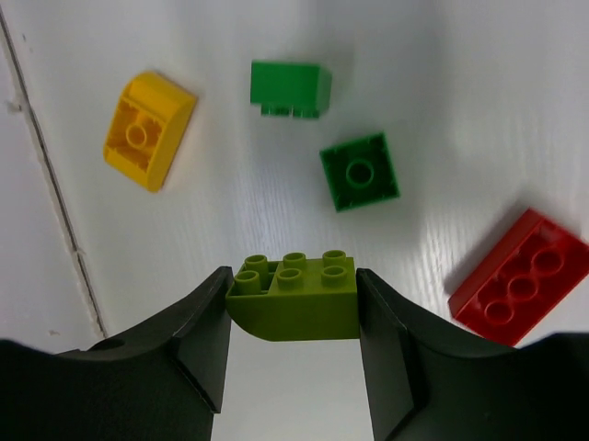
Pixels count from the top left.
Which is the far one, the spot at pixel (x=463, y=71) or the spot at pixel (x=104, y=61)? Tell me briefly. It would be the spot at pixel (x=104, y=61).
Depth check: is the spot at pixel (x=437, y=387) in front of the spot at pixel (x=317, y=160) from the camera's point of view? Yes or no? yes
If I'm looking through this camera, how far away is the spot at pixel (x=360, y=119) (m)? Tell me briefly. It's 0.185 m away.
What's the camera depth reading for the spot at pixel (x=249, y=408) (m)? Tell me briefly. Looks like 0.253 m.
Any idea how far the spot at pixel (x=249, y=408) is from the spot at pixel (x=437, y=387) (m)? Tell me briefly. About 0.224 m.
